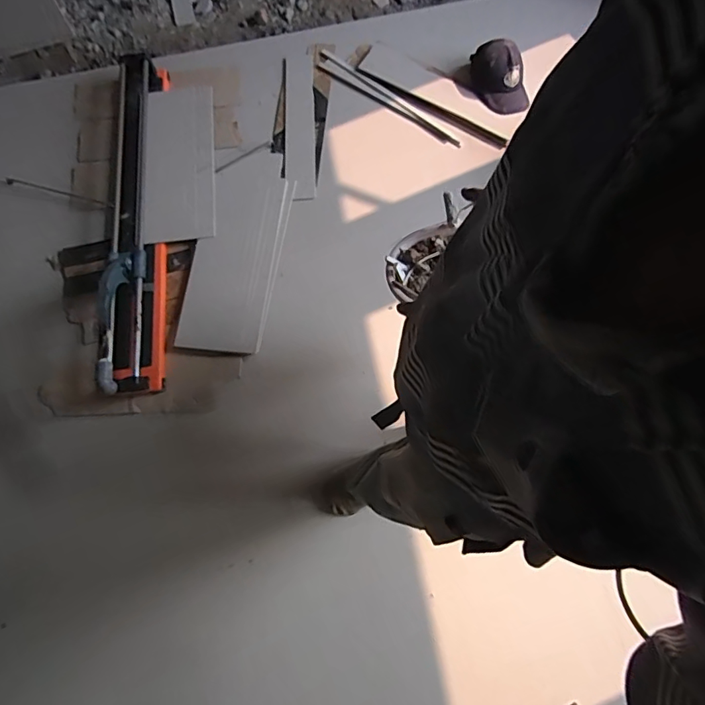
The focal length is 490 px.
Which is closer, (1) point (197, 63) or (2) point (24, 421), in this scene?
(2) point (24, 421)

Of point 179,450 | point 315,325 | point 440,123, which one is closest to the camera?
point 179,450

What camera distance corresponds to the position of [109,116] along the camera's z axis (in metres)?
1.682

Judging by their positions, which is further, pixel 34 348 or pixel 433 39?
pixel 433 39

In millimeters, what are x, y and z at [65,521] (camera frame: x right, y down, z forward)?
(-917, 539, 1571)

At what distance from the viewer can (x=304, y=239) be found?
154.0 cm

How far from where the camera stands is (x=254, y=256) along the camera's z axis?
4.977 feet

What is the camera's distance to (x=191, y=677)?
140.9 cm

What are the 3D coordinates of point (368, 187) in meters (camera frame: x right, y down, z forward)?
(0.051, -0.536, 1.593)

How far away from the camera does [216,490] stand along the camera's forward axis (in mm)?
1304

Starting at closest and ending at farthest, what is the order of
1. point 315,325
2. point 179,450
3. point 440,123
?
point 179,450, point 315,325, point 440,123

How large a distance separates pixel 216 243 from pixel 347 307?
44.9 cm

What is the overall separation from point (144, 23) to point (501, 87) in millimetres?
1411

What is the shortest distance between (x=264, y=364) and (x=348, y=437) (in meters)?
0.324

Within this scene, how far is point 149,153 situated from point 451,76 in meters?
1.053

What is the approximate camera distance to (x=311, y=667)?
144.6 cm

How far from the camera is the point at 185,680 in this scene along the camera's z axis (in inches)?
55.21

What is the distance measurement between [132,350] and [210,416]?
0.959ft

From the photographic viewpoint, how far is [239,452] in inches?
53.49

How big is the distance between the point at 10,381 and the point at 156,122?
0.948 meters

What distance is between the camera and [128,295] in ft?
4.602

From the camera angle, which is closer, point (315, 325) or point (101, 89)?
point (315, 325)

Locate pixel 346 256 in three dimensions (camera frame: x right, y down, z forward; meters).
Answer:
(-0.017, -0.303, 1.540)
